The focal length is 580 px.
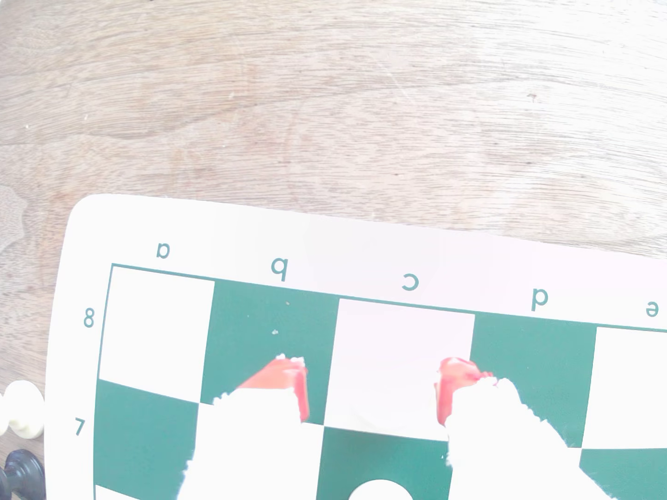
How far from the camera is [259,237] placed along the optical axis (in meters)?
0.166

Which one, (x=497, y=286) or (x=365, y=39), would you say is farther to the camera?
(x=365, y=39)

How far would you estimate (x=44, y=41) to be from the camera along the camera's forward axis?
0.640ft

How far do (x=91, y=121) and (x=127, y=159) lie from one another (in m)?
0.026

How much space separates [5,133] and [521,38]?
20.0 centimetres

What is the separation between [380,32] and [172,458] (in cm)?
15.0

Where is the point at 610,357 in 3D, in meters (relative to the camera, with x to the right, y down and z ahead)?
(0.080, 0.031, 0.148)

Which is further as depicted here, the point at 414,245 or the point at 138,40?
the point at 138,40

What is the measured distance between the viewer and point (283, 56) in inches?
6.98

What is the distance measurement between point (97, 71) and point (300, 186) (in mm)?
97

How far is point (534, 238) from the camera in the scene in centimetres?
15.7

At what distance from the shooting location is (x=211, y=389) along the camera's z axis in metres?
0.159

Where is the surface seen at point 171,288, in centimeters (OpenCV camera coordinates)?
(-4.9, 1.1, 16.6)

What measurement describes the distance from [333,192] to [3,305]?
0.424ft

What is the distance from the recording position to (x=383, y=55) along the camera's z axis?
174 mm

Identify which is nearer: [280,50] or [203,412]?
[203,412]

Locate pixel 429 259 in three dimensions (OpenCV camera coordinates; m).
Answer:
(0.027, 0.003, 0.159)

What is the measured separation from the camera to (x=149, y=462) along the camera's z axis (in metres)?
0.156

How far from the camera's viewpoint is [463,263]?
0.158 meters

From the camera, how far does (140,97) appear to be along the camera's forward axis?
0.594ft

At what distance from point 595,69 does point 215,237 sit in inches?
5.28
